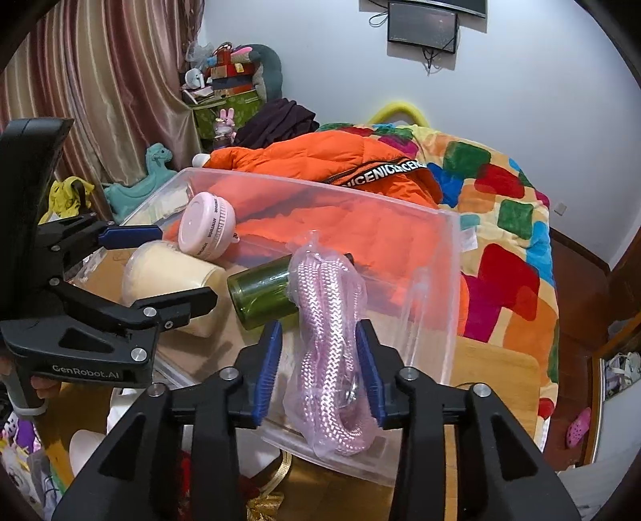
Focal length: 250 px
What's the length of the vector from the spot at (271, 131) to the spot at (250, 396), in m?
0.94

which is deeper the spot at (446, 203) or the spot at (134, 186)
spot at (134, 186)

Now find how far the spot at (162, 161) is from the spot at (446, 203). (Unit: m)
1.77

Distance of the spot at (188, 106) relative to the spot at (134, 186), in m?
0.69

